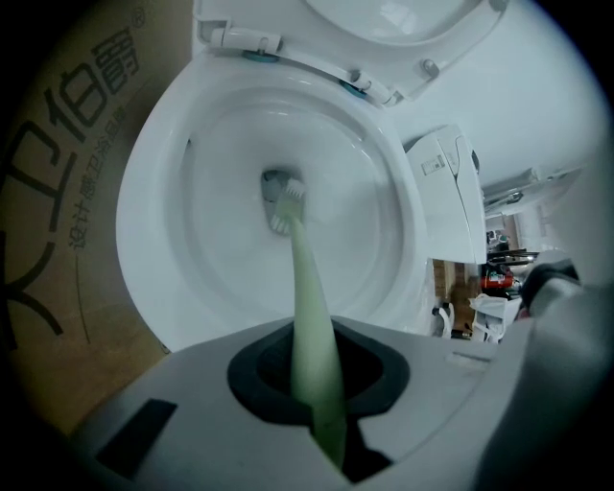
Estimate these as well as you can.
- pixel 345,138 depth value (mm): 241
- pixel 206,292 camera distance (mm): 103
- pixel 400,129 depth estimate (mm): 505
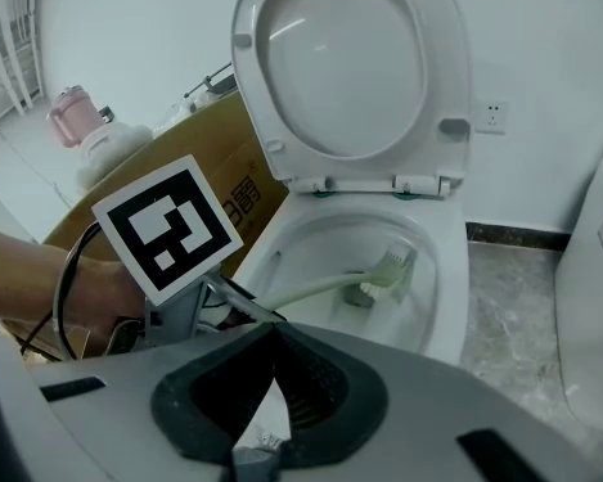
- pixel 410,318 depth value (mm): 304
- pixel 265,198 camera distance (mm): 530
- pixel 116,301 depth estimate (mm): 88
